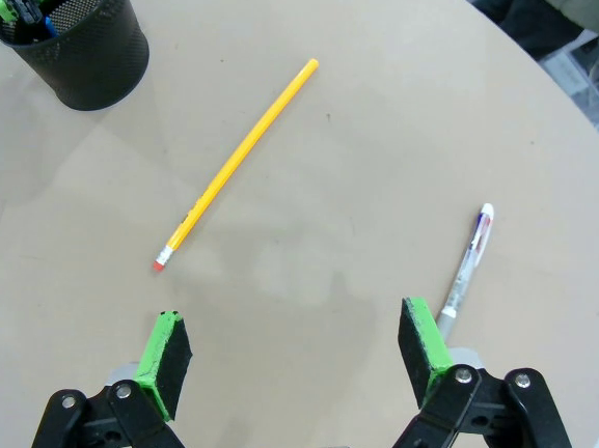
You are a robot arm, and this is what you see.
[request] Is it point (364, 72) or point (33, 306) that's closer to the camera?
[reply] Point (33, 306), I think.
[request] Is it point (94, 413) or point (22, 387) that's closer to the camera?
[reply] Point (94, 413), I think.
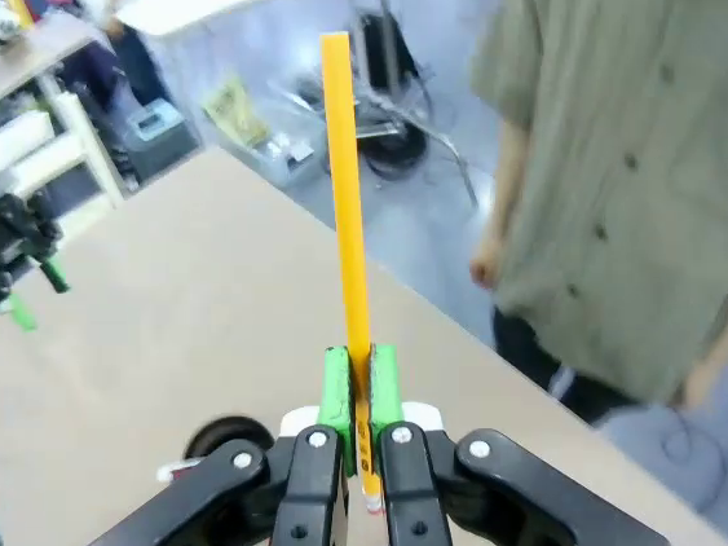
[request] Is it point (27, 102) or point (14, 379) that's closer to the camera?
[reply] Point (14, 379), I think.
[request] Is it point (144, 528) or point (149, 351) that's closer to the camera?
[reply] Point (144, 528), I think.
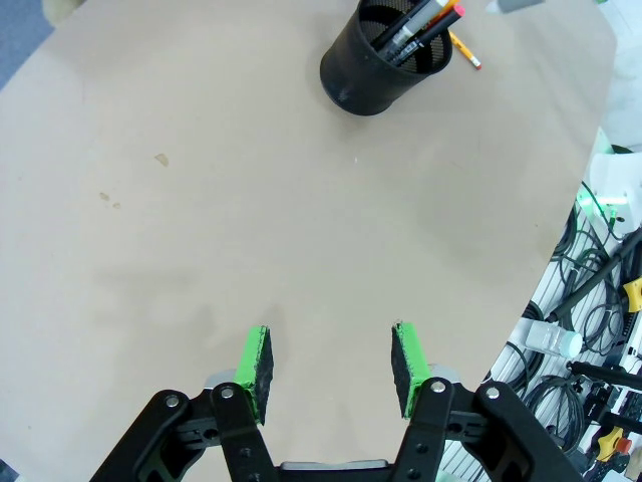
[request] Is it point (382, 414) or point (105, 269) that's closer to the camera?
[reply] Point (105, 269), I think.
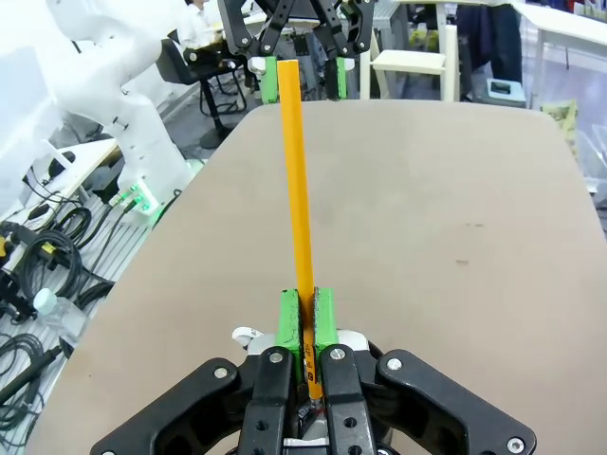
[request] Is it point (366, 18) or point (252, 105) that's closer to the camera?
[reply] Point (366, 18), I think.
